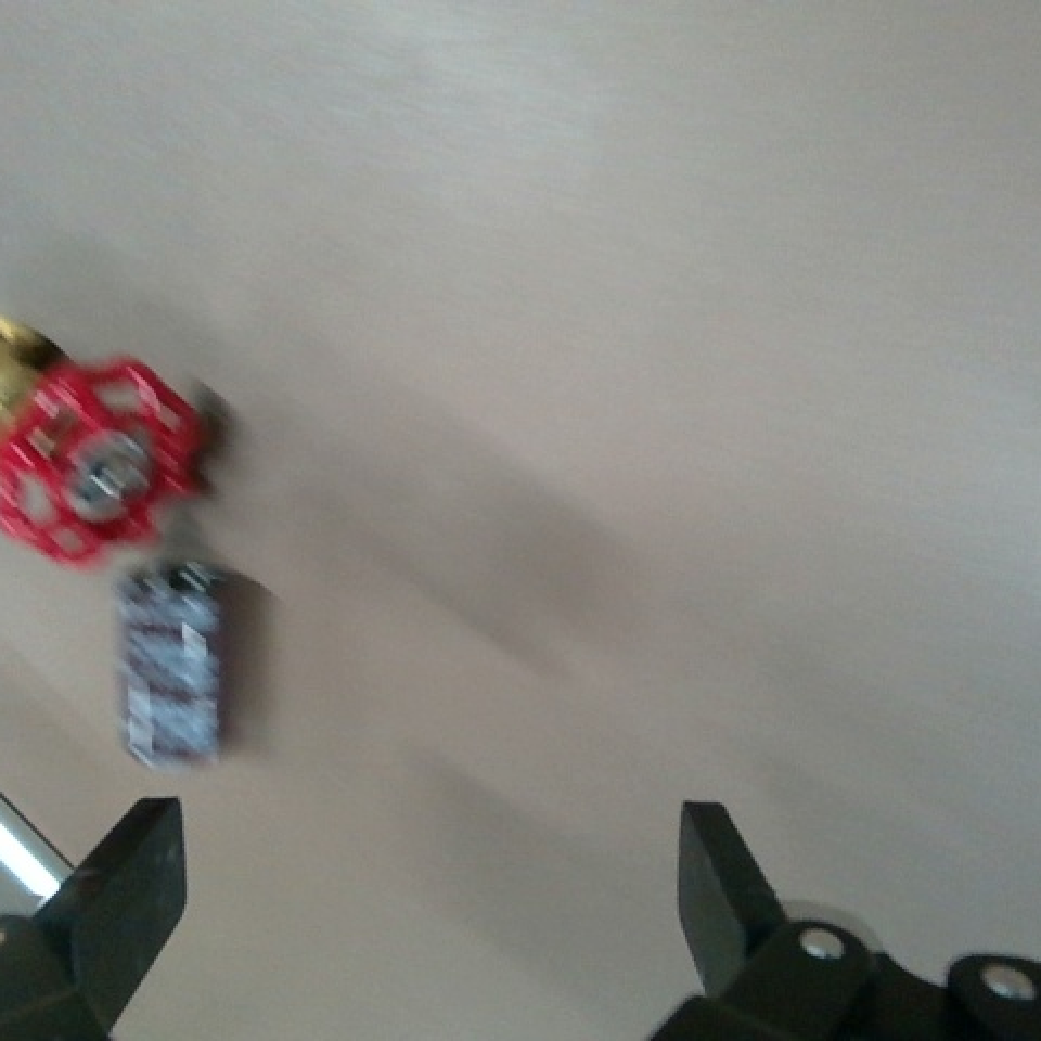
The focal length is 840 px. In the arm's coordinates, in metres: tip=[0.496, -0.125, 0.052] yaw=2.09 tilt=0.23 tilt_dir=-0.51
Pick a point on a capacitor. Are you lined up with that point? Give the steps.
Capacitor: pixel (172, 662)
Going straight down, the gripper lands at: (488, 721)
Error right in the image ≈ -0.075 m
Error up in the image ≈ 0.021 m
Image right, in the arm's axes = (cos(yaw), sin(yaw)) = (cos(2.09), sin(2.09)) = (-0.496, 0.868)
Image up, in the arm's axes = (-sin(yaw), cos(yaw)) = (-0.868, -0.496)
Move = error right × image right + error up × image up = -0.075 × (-0.496, 0.868) + 0.021 × (-0.868, -0.496) = (0.019, -0.076) m
New position = tip + move = (0.496, -0.125) + (0.019, -0.076) = (0.515, -0.201) m
Distance to move = √(0.019² + (-0.076)²) = 0.078 m
Lined up (within 0.02 m)? 0.078 ≥ 0.02, so no
